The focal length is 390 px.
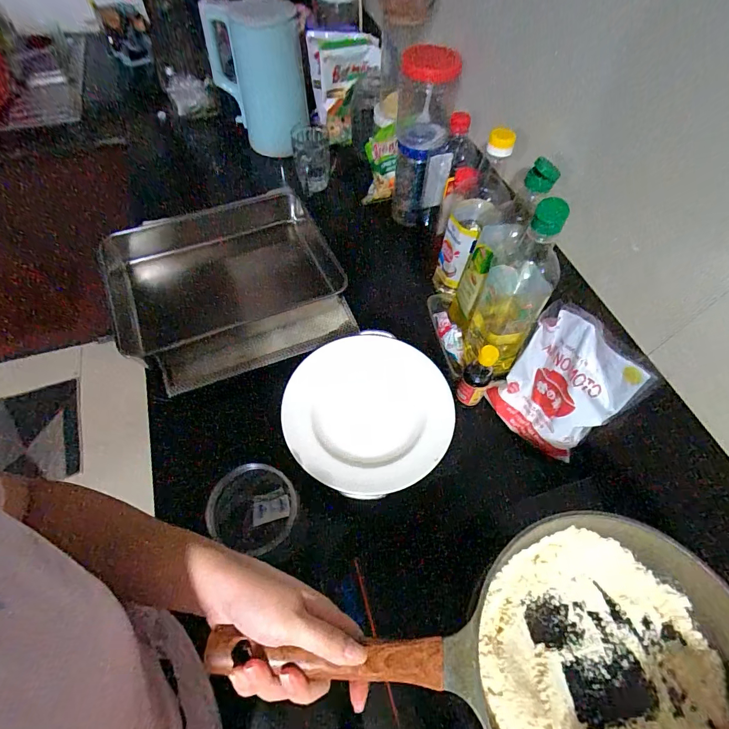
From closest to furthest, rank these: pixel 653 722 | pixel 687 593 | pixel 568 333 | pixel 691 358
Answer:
pixel 653 722, pixel 687 593, pixel 691 358, pixel 568 333

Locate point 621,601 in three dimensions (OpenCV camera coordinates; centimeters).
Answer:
(24.9, 23.0, 38.0)

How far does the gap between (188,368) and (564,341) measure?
555 millimetres

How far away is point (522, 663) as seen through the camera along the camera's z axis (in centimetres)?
34.2

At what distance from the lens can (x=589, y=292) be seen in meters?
0.468

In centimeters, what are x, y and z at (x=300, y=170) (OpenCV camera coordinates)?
(-14.8, -44.8, 90.5)

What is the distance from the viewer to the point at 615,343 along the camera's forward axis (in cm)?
46.1

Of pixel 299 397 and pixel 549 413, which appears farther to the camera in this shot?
pixel 549 413

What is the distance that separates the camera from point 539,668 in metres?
0.345

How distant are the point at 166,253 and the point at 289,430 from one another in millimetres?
515

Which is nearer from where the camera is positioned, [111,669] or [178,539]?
[111,669]

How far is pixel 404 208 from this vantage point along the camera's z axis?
32.76 inches

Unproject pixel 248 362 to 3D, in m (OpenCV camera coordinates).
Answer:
(-0.187, -0.004, 0.631)

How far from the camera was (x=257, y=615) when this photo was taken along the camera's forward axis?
0.279 m

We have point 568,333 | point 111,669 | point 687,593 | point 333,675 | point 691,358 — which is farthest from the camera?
point 568,333

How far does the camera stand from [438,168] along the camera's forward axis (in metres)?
0.679

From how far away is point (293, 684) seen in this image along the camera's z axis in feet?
0.902

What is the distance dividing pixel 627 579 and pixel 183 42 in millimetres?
1370

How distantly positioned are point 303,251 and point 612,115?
0.591 metres

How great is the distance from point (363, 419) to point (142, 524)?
26.4 cm

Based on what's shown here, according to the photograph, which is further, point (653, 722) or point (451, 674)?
point (653, 722)

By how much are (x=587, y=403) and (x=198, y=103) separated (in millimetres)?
1269

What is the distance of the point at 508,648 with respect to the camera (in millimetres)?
345
